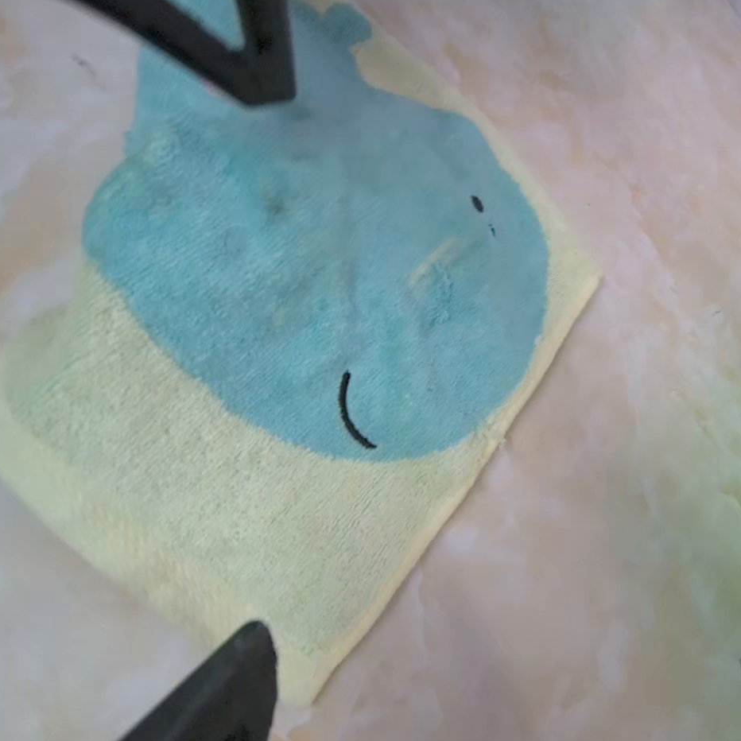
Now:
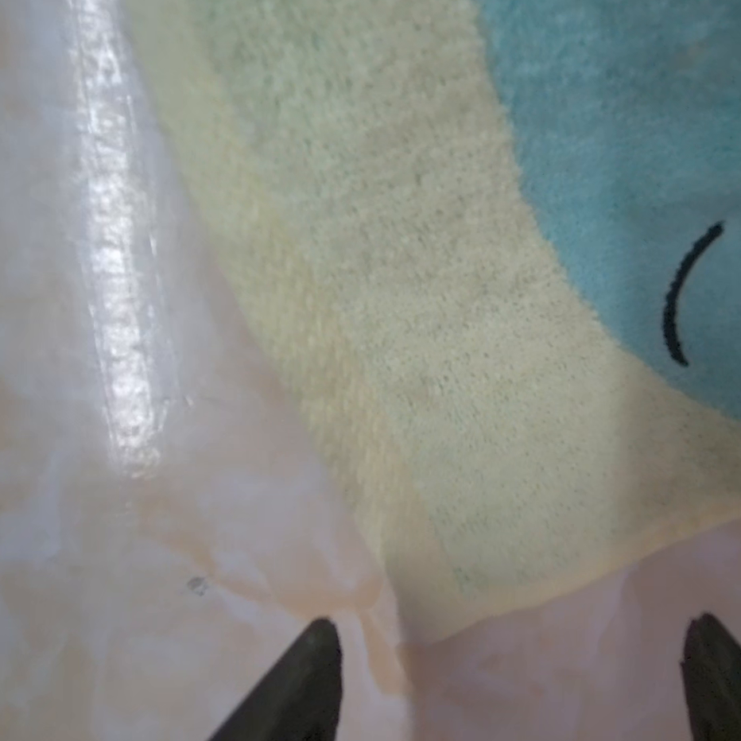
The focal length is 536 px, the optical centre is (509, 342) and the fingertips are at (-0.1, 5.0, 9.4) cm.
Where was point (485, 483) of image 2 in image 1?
[291, 578]
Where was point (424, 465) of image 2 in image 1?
[246, 592]
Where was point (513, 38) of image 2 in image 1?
[185, 351]
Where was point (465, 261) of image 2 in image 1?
[215, 460]
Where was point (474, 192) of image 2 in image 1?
[201, 423]
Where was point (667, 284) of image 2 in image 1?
[338, 413]
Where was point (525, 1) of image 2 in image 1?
[183, 336]
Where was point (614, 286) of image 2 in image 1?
[310, 429]
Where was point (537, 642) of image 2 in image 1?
[383, 668]
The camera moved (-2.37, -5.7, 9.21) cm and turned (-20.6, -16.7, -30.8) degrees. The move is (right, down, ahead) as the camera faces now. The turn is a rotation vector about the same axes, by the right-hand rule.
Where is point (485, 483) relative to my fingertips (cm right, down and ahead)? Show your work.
Match in image 1: (291, 578)
Lens distortion: small
Corrected for the turn = (291, 578) rotated by (20.6, 16.7, 30.8) degrees = (430, 284)
Disparity in y = 284 − 483 = -199 px
Pixels from centre = 284 − 342 = -58 px
Depth = (focal length × move down − pixels from centre × move ahead) ÷ disparity = (536 × (-5.7) − (-58) × 9.21) ÷ (-199) = (-3055.2 − (-534.18)) ÷ (-199) = -2521.02 ÷ (-199) = 12.7 cm
Right of the camera ≈ -0.6 cm
Down from the camera ≈ 3.1 cm
From the fingertips = (right, down, depth) − fingertips = (-0.6, 3.1, 12.7) − (-0.1, 5.0, 9.4) = (-0.5, -1.9, 3.3) cm
If I closed now, would that point be between the fingertips? no
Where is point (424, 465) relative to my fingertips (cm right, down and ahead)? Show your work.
Match in image 1: (246, 592)
Lens distortion: small
Corrected for the turn = (246, 592) rotated by (20.6, 16.7, 30.8) degrees = (395, 274)
Disparity in y = 274 − 465 = -191 px
Pixels from centre = 274 − 342 = -68 px
Depth = (focal length × move down − pixels from centre × move ahead) ÷ disparity = (536 × (-5.7) − (-68) × 9.21) ÷ (-191) = (-3055.2 − (-626.28)) ÷ (-191) = -2428.92 ÷ (-191) = 12.7 cm
Right of the camera ≈ -2.0 cm
Down from the camera ≈ 2.7 cm
From the fingertips = (right, down, depth) − fingertips = (-2.0, 2.7, 12.7) − (-0.1, 5.0, 9.4) = (-1.9, -2.3, 3.3) cm
If I closed now, would that point be between the fingertips? no
